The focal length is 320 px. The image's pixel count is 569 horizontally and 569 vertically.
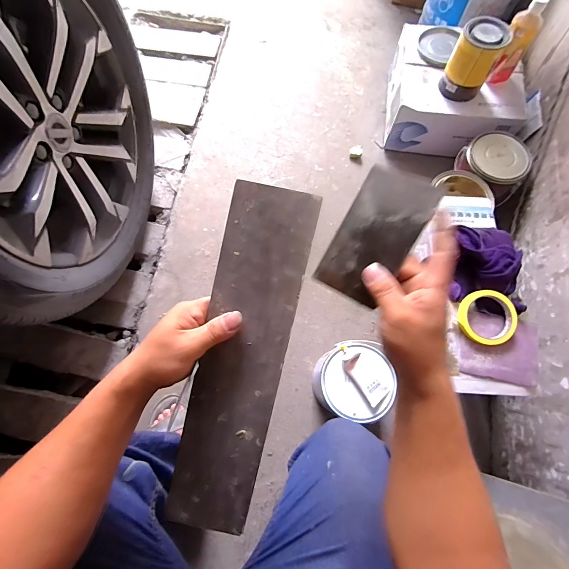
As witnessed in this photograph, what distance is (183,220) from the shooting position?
0.910 metres

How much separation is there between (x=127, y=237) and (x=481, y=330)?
2.779ft

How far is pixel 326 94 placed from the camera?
3.601ft

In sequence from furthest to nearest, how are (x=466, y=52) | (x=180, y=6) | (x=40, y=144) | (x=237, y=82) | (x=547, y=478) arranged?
1. (x=180, y=6)
2. (x=237, y=82)
3. (x=466, y=52)
4. (x=547, y=478)
5. (x=40, y=144)

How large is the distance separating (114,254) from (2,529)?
63.8cm

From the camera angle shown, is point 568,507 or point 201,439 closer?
point 201,439

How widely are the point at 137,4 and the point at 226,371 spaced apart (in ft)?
5.212

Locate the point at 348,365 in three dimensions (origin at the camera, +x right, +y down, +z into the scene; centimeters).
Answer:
(12.9, 16.2, 63.8)

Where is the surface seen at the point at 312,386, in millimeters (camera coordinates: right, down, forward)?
(71, 256, 796)

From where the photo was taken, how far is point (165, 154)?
1.032 m

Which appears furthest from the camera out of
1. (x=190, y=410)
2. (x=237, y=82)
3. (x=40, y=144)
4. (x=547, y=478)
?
(x=237, y=82)

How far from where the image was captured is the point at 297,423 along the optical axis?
77.8cm

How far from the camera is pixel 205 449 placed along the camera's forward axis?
0.340m

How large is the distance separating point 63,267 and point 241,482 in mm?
558

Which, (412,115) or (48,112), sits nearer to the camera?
(48,112)

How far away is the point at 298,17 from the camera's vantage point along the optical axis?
123.1 cm

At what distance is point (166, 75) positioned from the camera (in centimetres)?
109.5

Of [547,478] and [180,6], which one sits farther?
[180,6]

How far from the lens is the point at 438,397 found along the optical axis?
0.282 metres

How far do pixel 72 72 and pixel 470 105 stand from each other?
949 mm

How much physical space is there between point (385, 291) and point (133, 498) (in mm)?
402

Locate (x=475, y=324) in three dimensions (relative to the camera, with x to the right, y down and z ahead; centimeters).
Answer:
(34.7, 7.2, 57.7)

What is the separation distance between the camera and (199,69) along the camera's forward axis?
111.7cm
